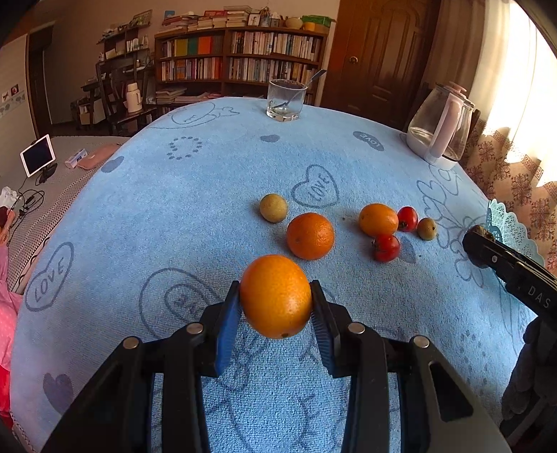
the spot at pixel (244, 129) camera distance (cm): 34
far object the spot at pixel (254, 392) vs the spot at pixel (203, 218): spot at pixel (203, 218)
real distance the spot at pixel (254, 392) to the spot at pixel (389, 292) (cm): 14
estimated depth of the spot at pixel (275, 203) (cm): 20
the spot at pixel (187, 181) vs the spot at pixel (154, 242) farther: spot at pixel (187, 181)
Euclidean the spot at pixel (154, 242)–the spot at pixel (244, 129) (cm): 25
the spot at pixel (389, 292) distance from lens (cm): 17
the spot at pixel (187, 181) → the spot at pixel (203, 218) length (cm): 6
